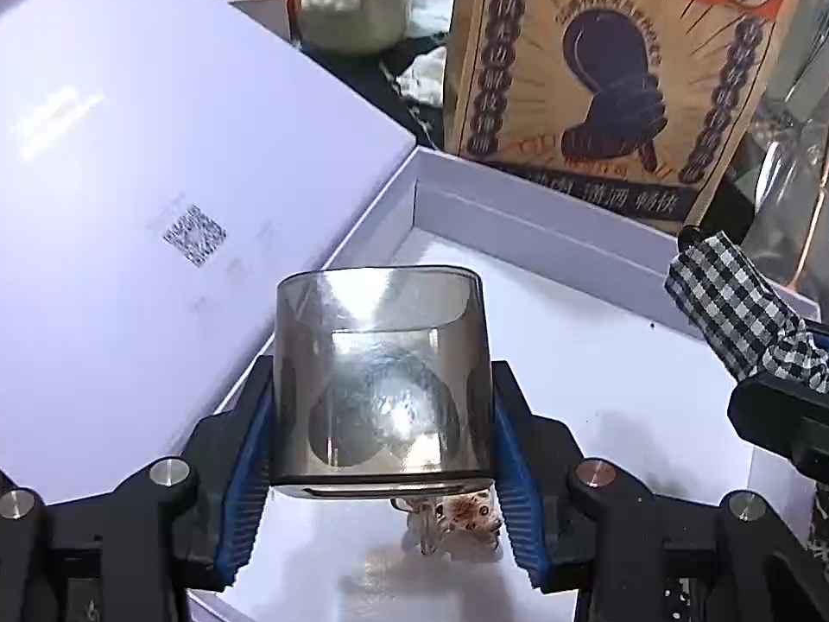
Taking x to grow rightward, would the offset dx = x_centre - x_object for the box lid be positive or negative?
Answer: positive
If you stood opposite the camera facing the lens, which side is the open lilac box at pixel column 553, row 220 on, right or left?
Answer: left
